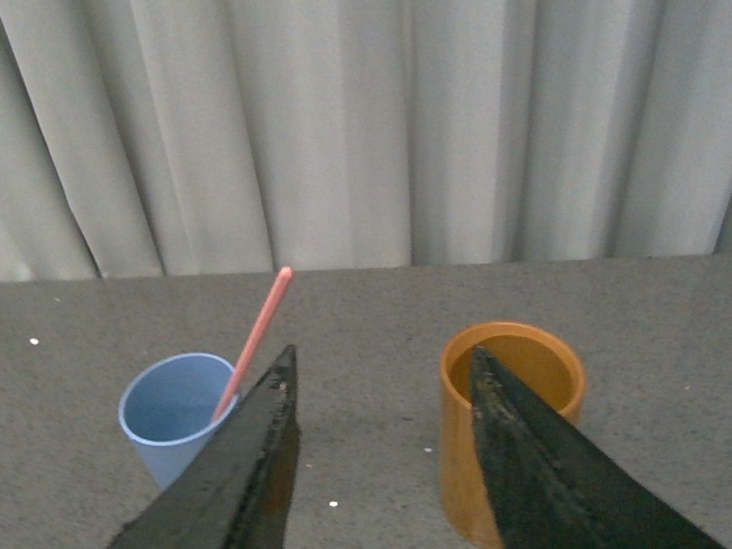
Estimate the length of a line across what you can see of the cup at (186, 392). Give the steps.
Physical span ≈ 8.0 cm
Edge pixels: (137, 450), (218, 356)
Span in the image = √((218 − 137)² + (450 − 356)²) = 124 px
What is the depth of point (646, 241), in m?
0.63
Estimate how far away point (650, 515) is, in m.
0.06
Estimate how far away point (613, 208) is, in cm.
61.2
